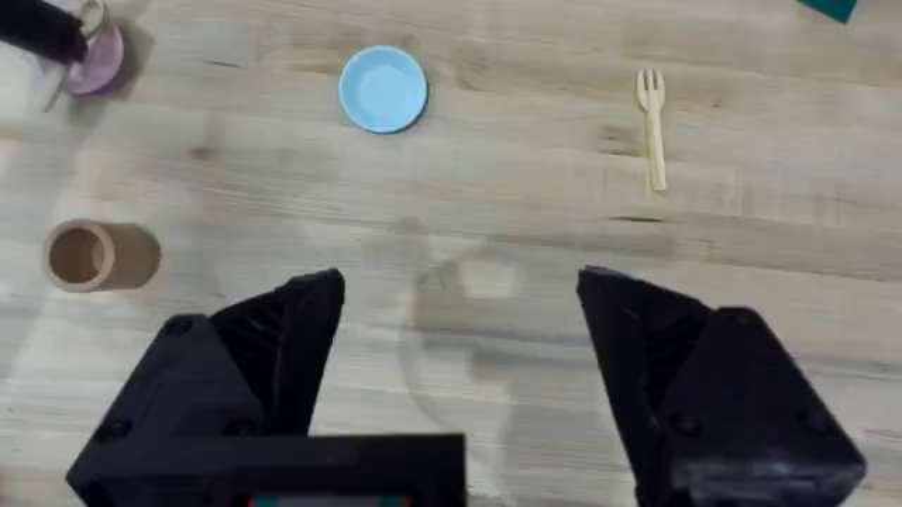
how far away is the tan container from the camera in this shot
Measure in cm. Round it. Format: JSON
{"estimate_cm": 44}
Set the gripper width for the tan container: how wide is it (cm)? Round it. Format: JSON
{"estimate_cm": 6}
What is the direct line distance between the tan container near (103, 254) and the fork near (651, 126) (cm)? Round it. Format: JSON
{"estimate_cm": 50}
